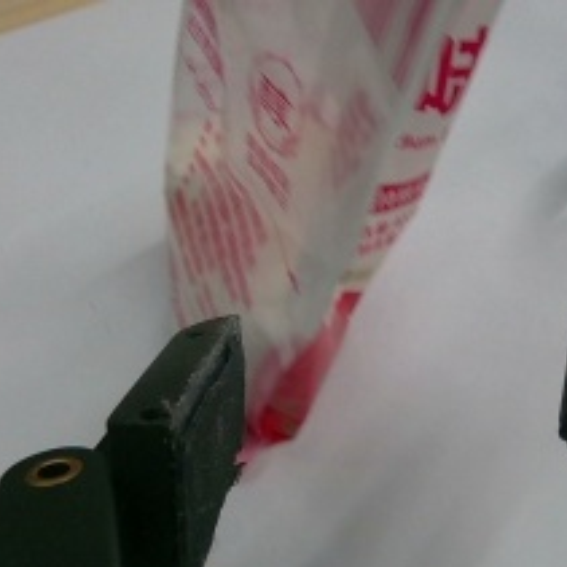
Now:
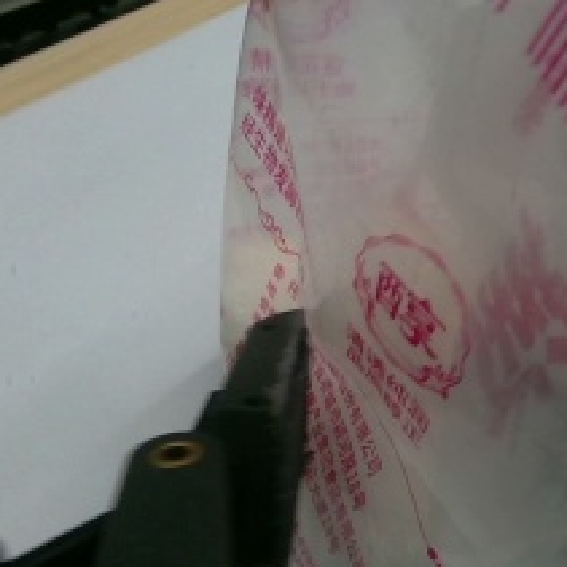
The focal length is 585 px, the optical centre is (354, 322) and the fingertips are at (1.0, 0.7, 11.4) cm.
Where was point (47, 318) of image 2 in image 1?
[14, 206]
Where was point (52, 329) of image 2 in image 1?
[19, 214]
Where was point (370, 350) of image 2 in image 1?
[258, 145]
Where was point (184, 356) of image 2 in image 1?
[133, 240]
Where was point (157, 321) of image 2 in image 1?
[111, 212]
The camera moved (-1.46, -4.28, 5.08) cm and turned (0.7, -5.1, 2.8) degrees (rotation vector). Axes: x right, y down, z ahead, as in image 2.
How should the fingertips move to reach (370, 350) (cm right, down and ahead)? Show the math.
In image 1: (258, 145)
Lens distortion: small
Without the rotation = (258, 145) rotated by (-0.7, 5.1, -2.8) degrees = (303, 158)
Shift in y = 158 - 350 = -192 px
Pixels from centre = 158 - 322 = -164 px
Depth = (focal length * move down - pixels from centre * move ahead) / shift = (585 * (-4.28) - (-164) * 5.08) / (-192) = (-2503.8 - (-833.12)) / (-192) = -1670.68 / (-192) = 8.7 cm
Right of the camera = (x - centre x) * depth / focal length = (370 - 354) * 8.7 / 585 = 0.2 cm
Down from the camera = (y - centre y) * depth / focal length = (350 - 322) * 8.7 / 585 = 0.4 cm
Offset = (right, down, depth) - fingertips = (0.2, 0.4, 8.7) - (1.0, 0.7, 11.4) = (-0.8, -0.3, -2.7) cm
Between the fingers? maybe
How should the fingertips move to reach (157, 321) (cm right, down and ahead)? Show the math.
In image 1: (111, 212)
Lens distortion: small
Without the rotation = (111, 212) rotated by (-0.7, 5.1, -2.8) degrees = (166, 233)
Shift in y = 233 - 321 = -88 px
Pixels from centre = 233 - 322 = -89 px
Depth = (focal length * move down - pixels from centre * move ahead) / shift = (585 * (-4.28) - (-89) * 5.08) / (-88) = (-2503.8 - (-452.12)) / (-88) = -2051.68 / (-88) = 23.3 cm
Right of the camera = (x - centre x) * depth / focal length = (157 - 354) * 23.3 / 585 = -7.8 cm
Down from the camera = (y - centre y) * depth / focal length = (321 - 322) * 23.3 / 585 = 0.0 cm
Offset = (right, down, depth) - fingertips = (-7.8, 0.0, 23.3) - (1.0, 0.7, 11.4) = (-8.8, -0.7, 11.9) cm
Between the fingers? no
